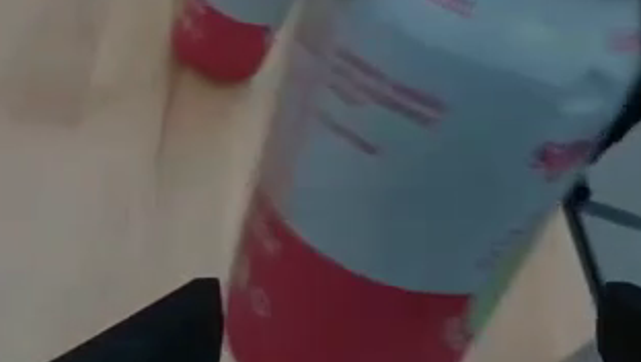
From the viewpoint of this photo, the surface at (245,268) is 6 in away.
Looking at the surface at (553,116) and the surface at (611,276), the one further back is the surface at (611,276).
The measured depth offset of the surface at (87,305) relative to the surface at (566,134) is 9 in.
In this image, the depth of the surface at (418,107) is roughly 4 in.
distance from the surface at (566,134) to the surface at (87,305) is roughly 11 in
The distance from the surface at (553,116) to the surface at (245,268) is 3 in.
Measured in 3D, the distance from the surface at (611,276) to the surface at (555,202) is 86 in.
